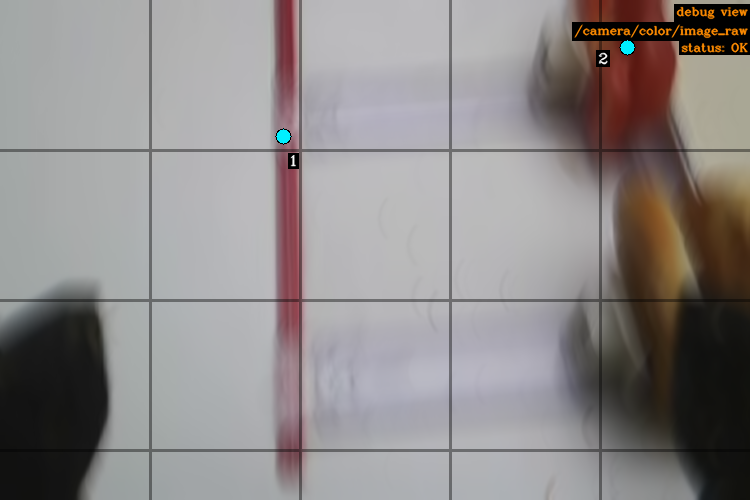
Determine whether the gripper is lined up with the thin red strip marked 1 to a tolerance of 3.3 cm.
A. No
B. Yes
A
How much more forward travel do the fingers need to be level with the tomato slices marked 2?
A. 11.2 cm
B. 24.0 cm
B
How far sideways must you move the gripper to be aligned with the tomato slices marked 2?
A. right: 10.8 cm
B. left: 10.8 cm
A
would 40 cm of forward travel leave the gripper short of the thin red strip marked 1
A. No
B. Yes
A
